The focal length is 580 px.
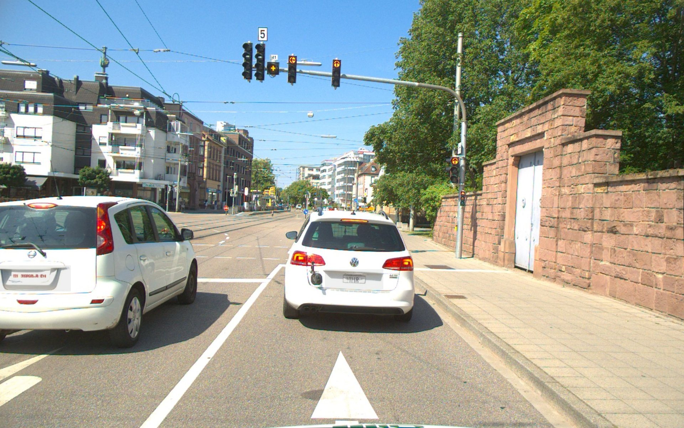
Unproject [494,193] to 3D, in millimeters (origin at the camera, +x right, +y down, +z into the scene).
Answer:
(4338, -467, 16967)

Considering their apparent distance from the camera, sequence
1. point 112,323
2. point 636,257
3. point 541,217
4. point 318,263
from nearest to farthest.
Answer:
point 112,323, point 318,263, point 636,257, point 541,217

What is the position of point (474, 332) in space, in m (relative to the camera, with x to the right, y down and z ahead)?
(1.62, 1.49, 7.35)

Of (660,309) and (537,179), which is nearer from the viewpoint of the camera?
(660,309)

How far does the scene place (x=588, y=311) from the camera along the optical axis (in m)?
8.27

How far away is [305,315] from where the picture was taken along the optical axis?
788 centimetres

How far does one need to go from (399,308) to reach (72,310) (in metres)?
3.59

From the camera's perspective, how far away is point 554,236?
40.2 feet

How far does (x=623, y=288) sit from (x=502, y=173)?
7.13m

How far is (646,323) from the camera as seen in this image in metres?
7.42

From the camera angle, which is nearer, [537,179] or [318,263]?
[318,263]

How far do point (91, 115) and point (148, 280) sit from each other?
7456 cm

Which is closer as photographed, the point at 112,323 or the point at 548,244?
the point at 112,323

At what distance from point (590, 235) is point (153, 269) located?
7.89m

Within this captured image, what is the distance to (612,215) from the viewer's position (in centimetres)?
994

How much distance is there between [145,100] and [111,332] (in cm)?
7836

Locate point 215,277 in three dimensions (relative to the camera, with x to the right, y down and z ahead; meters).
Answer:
(-2.70, 1.31, 11.73)

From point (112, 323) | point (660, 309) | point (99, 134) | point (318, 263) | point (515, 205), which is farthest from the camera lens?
point (99, 134)

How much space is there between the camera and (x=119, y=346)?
5.92 m

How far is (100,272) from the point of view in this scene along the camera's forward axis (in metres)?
5.90

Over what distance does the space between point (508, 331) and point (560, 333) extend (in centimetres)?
60

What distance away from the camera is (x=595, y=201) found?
1063 cm

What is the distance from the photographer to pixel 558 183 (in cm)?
1223
